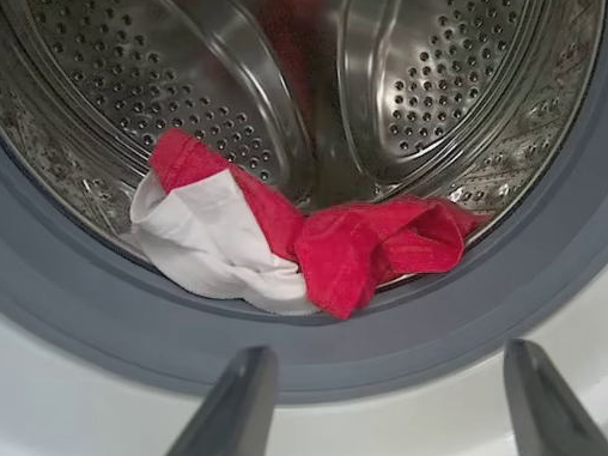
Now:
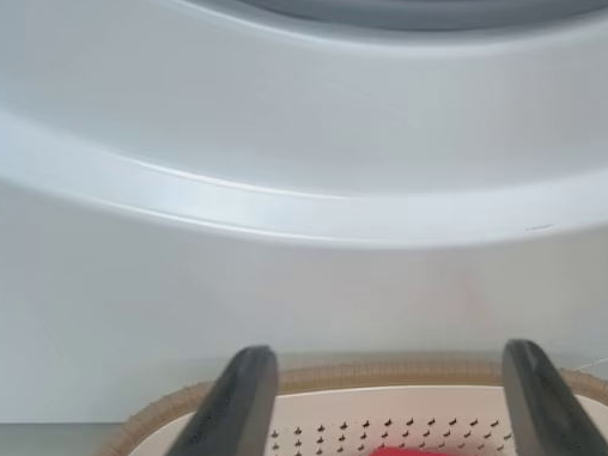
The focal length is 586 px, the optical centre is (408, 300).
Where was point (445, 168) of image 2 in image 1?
[442, 451]
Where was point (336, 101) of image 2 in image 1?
[371, 425]
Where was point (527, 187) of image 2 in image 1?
[496, 454]
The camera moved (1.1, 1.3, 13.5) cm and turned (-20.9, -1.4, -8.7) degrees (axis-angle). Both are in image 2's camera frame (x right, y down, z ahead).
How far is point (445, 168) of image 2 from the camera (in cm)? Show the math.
In image 1: (442, 451)
Lens distortion: small
Corrected for the turn = (442, 451) rotated by (20.9, 1.4, 8.7) degrees = (449, 239)
Parallax in y = 239 - 168 = 71 px
Pixels from centre = 239 - 300 = -61 px
Depth = (focal length × move down - pixels from centre × move ahead) / parallax = (586 × 1.3 - (-61) × 13.5) / 71 = (761.8 - (-823.5)) / 71 = 1585.3 / 71 = 22.3 cm
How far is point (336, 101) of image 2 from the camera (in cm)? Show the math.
In image 1: (371, 425)
Lens distortion: small
Corrected for the turn = (371, 425) rotated by (20.9, 1.4, 8.7) degrees = (384, 204)
Parallax in y = 204 - 101 = 103 px
Pixels from centre = 204 - 300 = -96 px
Depth = (focal length × move down - pixels from centre × move ahead) / parallax = (586 × 1.3 - (-96) × 13.5) / 103 = (761.8 - (-1296)) / 103 = 2057.8 / 103 = 20.0 cm
